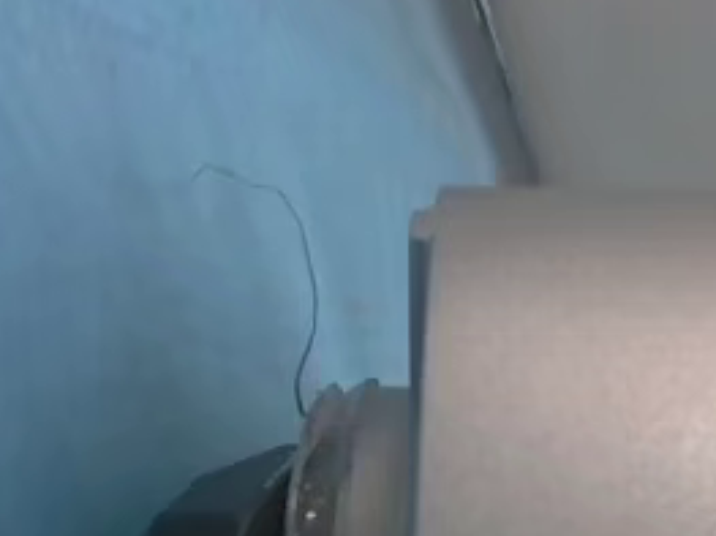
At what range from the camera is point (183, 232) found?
6.31 inches

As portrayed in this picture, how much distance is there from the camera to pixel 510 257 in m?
0.083

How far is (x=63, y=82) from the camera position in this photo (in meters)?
0.140

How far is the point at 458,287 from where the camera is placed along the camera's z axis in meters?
0.079

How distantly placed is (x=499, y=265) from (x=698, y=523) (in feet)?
0.084

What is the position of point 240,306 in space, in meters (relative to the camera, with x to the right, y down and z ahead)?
(-0.018, 0.006, 0.170)

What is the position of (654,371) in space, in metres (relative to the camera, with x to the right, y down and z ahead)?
(0.021, 0.007, 0.073)

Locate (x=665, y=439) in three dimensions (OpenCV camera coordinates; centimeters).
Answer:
(2.1, 1.1, 6.9)

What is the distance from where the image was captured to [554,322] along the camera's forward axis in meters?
0.077

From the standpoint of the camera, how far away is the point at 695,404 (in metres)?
0.071

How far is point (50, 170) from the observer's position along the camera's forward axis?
12.8 centimetres

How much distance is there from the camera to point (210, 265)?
166 millimetres

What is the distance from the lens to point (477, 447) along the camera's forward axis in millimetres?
69
